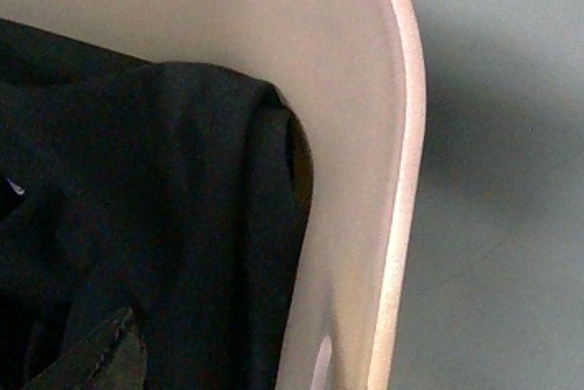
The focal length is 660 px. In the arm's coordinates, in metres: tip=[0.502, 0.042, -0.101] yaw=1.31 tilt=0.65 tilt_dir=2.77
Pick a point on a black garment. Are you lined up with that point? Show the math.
Black garment: at (147, 182)
Spot straight below the gripper: (392, 321)
Offset right in the picture ~ -0.063 m
Offset up in the picture ~ 0.033 m
Picture right, in the arm's axes = (cos(yaw), sin(yaw)) = (cos(1.31), sin(1.31)) = (0.258, 0.966)
Picture up, in the arm's axes = (-sin(yaw), cos(yaw)) = (-0.966, 0.258)
Move = offset right * picture right + offset up * picture up = -0.063 * (0.258, 0.966) + 0.033 * (-0.966, 0.258) = (-0.048, -0.052) m
Goal = tip + move = (0.502, 0.042) + (-0.048, -0.052) = (0.454, -0.010) m
Distance to move = sqrt((-0.048)**2 + (-0.052)**2) = 0.071 m
Lined up (within 0.02 m)? 0.071 >= 0.02, so no
